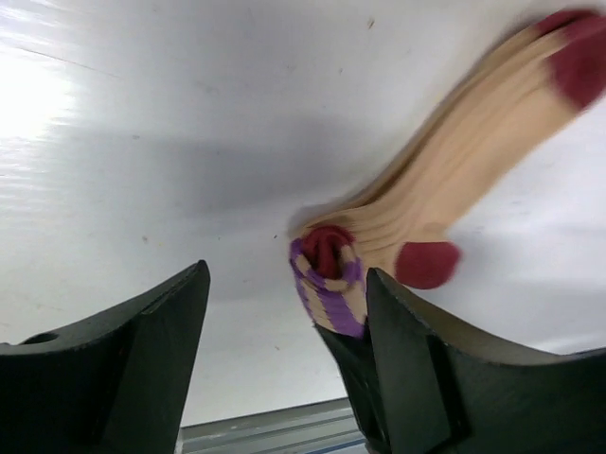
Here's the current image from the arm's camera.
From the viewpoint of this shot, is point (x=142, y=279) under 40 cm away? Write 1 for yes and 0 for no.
1
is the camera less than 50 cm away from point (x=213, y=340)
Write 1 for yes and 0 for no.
1
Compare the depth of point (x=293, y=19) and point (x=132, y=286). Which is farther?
Point (x=132, y=286).
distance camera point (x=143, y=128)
15.2 cm.
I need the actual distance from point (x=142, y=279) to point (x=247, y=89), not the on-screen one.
10.9 cm.
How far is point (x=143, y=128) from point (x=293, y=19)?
7.6 cm.
